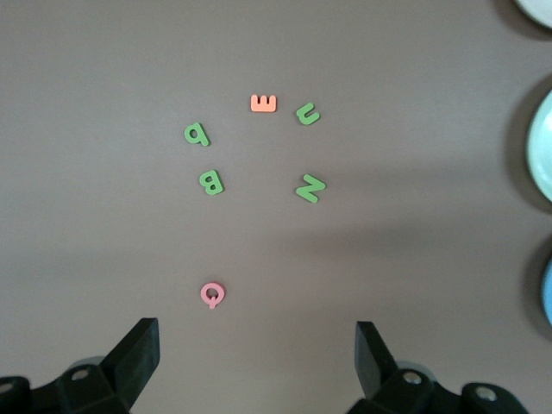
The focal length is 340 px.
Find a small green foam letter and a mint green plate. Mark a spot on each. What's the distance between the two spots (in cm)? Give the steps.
Small green foam letter: at (210, 180), depth ~ 45.2 cm
Mint green plate: at (539, 142), depth ~ 43.4 cm
Gap across the image ~ 43.7 cm
Depth gap = 45.2 - 43.4 = 1.8 cm
Straight-line distance = sqrt(gap across the image**2 + depth gap**2) = sqrt(43.7**2 + 1.8**2) = 43.7 cm
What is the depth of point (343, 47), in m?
0.423
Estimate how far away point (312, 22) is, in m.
0.419
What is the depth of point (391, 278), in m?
0.473
